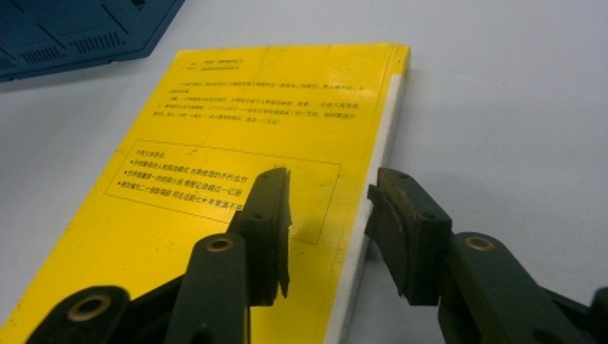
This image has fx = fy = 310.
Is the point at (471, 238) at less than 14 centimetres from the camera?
yes
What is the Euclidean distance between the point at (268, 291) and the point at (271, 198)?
around 2.2 centimetres
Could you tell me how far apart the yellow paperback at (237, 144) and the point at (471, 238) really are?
around 10.6 centimetres
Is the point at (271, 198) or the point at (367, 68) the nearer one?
the point at (271, 198)
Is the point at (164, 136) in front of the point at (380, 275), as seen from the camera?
no
